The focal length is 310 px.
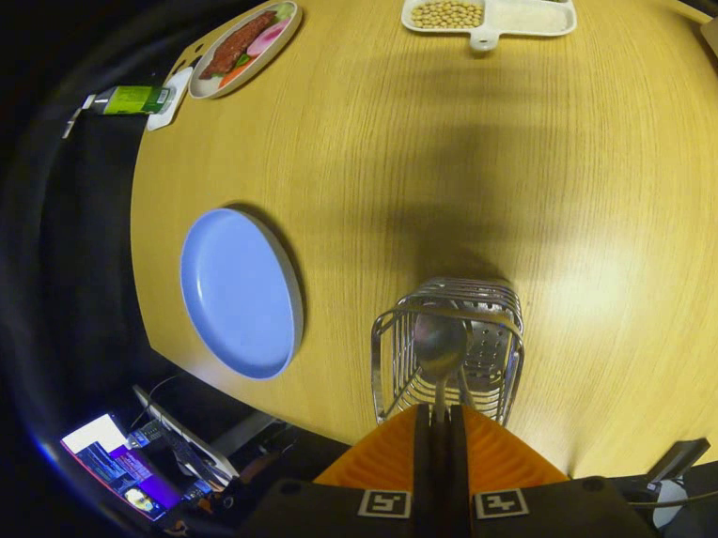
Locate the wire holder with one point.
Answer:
[401,348]

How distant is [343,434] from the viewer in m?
0.335

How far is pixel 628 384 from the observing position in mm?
154

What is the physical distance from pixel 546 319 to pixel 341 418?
0.878ft

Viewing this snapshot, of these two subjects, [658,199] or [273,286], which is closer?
[658,199]

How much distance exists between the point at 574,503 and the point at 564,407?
20.3 centimetres

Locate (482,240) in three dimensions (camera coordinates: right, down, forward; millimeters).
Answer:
(86, -24, 205)

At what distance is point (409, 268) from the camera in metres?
0.242

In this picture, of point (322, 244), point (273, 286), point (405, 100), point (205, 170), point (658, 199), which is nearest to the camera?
point (658, 199)

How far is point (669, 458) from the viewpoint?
0.393ft

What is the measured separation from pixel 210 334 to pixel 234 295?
8.6 cm

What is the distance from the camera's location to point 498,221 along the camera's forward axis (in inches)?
7.73

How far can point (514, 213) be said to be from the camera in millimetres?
189

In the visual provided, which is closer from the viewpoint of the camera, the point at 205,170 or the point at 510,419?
the point at 510,419

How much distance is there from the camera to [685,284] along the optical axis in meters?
0.121

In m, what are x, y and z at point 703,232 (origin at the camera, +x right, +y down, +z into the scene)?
(0.225, -0.038, 0.107)

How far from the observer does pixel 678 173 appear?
111 millimetres

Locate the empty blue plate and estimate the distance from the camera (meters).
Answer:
(239,292), 0.347 meters

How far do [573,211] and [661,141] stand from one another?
0.098 metres
